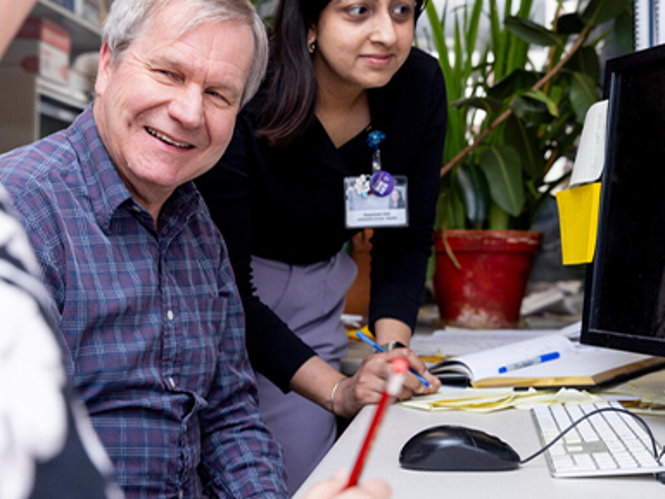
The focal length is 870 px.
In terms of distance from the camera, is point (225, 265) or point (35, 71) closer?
point (225, 265)

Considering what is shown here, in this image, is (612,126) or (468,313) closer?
(612,126)

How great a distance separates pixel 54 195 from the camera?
3.53 feet

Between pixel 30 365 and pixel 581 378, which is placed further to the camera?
pixel 581 378

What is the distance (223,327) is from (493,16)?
1652mm

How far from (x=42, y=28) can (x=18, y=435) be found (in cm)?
265

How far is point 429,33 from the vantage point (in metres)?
2.89

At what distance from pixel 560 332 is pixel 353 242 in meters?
0.75

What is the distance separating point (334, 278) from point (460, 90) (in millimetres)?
937

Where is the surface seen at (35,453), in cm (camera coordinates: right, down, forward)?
(-13, 9, 39)

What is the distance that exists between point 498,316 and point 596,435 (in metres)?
1.37

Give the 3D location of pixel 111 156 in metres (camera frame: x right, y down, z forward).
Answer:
(-0.31, -0.13, 1.20)

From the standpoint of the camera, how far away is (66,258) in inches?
41.8

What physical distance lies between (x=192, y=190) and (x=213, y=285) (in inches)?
5.8

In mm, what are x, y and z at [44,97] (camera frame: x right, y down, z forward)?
(-956, -504, 2846)

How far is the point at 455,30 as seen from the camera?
2540 millimetres

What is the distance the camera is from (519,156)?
2463 millimetres

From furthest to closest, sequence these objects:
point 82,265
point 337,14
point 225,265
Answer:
1. point 337,14
2. point 225,265
3. point 82,265

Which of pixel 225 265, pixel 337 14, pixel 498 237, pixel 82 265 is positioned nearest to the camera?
pixel 82 265

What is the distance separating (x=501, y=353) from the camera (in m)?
1.55

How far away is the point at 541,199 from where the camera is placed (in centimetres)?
259

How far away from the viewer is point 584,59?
2.59 m
